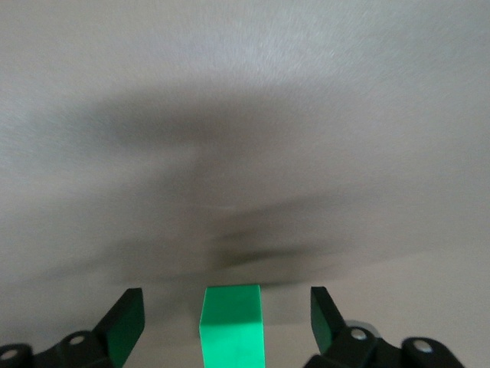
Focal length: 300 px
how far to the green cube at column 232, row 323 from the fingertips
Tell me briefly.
It's 1.7 centimetres.
